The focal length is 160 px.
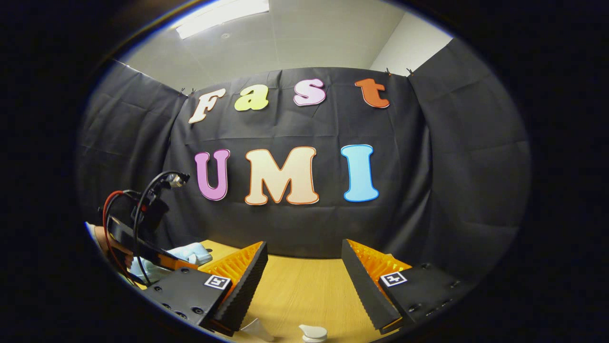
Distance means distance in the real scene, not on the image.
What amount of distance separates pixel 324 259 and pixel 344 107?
95.9 cm

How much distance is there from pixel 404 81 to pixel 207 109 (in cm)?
150.4

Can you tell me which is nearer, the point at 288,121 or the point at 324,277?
the point at 324,277

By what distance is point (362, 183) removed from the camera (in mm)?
708

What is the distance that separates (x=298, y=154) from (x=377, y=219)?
1.819 feet

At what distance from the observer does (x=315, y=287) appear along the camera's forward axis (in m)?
0.449

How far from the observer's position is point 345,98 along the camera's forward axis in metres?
0.782

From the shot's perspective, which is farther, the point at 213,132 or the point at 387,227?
the point at 213,132

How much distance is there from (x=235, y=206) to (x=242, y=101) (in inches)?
29.59

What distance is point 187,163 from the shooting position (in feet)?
2.589

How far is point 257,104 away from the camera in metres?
0.818

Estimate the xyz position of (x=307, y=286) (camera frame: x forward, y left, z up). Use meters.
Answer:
(0.456, -0.011, -0.503)

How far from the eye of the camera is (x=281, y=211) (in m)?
0.726

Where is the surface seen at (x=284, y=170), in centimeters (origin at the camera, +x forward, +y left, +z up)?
(75.0, 10.2, 2.6)

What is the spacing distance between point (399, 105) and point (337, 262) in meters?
1.106

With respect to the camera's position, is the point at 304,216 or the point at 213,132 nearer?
the point at 304,216

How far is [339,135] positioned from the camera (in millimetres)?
757

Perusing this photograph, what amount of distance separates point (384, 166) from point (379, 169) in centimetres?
3.6

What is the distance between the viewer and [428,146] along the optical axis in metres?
0.684

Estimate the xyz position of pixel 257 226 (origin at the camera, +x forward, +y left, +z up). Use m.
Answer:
(0.730, 0.247, -0.304)

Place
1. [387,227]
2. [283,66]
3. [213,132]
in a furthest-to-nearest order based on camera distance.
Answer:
[283,66] > [213,132] > [387,227]

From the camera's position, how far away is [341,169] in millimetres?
729

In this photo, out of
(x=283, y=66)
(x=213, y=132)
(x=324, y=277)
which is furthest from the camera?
(x=283, y=66)
